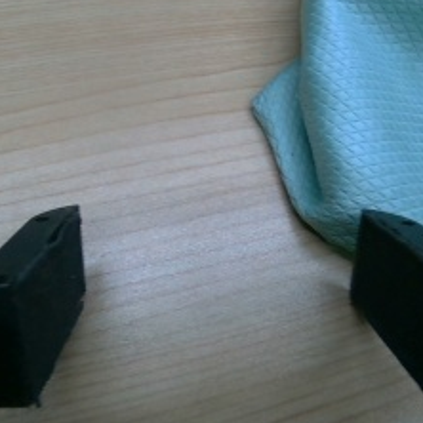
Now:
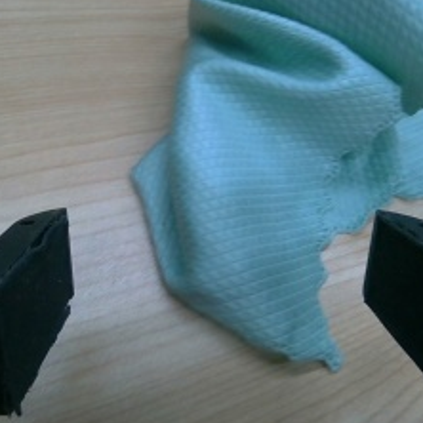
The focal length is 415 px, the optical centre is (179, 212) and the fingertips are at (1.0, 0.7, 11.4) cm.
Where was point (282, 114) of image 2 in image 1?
out of view
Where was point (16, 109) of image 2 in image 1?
[126, 42]
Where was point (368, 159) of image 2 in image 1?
out of view
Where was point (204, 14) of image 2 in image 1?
out of view
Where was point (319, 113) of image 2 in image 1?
out of view
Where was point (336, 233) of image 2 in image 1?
out of view
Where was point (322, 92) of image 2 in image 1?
out of view
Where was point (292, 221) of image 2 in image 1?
out of view
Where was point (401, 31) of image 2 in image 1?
out of view
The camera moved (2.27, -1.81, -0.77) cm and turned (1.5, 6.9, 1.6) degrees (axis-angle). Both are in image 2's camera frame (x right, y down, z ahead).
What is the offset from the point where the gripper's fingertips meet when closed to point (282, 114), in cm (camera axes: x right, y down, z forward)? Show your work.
Match in image 1: out of view, so can't triangulate
Depth ≈ 14.0 cm
Right of the camera = (x - centre x) × depth / focal length = (282 - 179) × 14.0 / 415 = 3.5 cm
Down from the camera = (y - centre y) × depth / focal length = (114 - 212) × 14.0 / 415 = -3.3 cm
From the fingertips = (right, down, depth) - fingertips = (3.5, -3.3, 14.0) - (1.0, 0.7, 11.4) = (2.5, -4.0, 2.6) cm
Between the fingers? no
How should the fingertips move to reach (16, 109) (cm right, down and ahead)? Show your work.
Match in image 1: (126, 42)
Lens distortion: small
Without the rotation = (126, 42) rotated by (-1.5, -6.9, -1.6) degrees = (70, 53)
Shift in y = 53 - 109 = -56 px
Pixels from centre = 53 - 212 = -159 px
Depth = (focal length × move down - pixels from centre × move ahead) / shift = (415 × (-1.81) - (-159) × (-0.77)) / (-56) = (-751.15 - 122.43) / (-56) = -873.58 / (-56) = 15.6 cm
Right of the camera = (x - centre x) × depth / focal length = (16 - 179) × 15.6 / 415 = -6.1 cm
Down from the camera = (y - centre y) × depth / focal length = (109 - 212) × 15.6 / 415 = -3.9 cm
From the fingertips = (right, down, depth) - fingertips = (-6.1, -3.9, 15.6) - (1.0, 0.7, 11.4) = (-7.1, -4.6, 4.2) cm
Between the fingers? no
